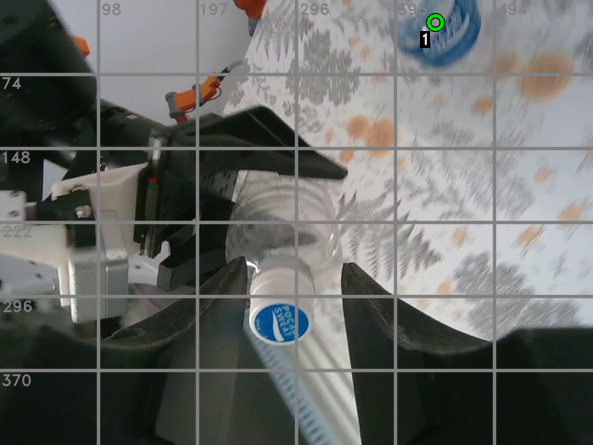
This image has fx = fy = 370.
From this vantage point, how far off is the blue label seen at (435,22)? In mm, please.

roughly 274 mm

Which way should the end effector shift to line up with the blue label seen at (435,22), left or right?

right

